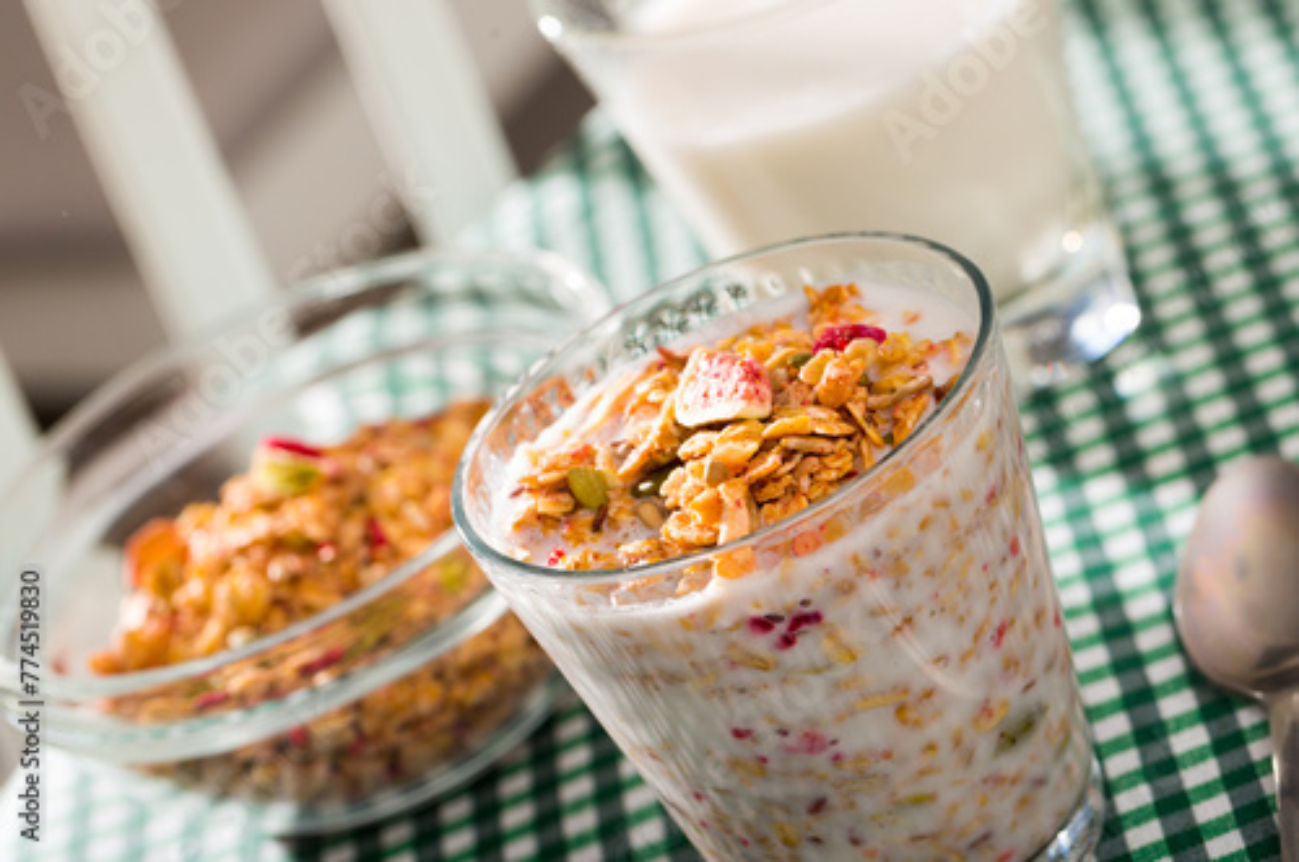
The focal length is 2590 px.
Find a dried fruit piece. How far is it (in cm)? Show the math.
Pixel: (723, 390)
Endpoints: (676, 395), (770, 382)
Apparent size = sqrt((770 - 676)^2 + (395 - 382)^2) = 95 px
Physical size ≈ 1.4 cm
Depth = focal length * physical size / apparent size = 2590 * 1.4 / 95 = 38.2 cm
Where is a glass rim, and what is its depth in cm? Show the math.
Pixel: (759, 533)
Endpoints: (458, 528), (988, 289)
Apparent size = sqrt((988 - 458)^2 + (528 - 289)^2) = 581 px
Physical size ≈ 8.4 cm
Depth = focal length * physical size / apparent size = 2590 * 8.4 / 581 = 37.4 cm
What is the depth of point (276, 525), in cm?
50.0
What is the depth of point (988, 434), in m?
0.377
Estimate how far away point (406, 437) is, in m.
0.538
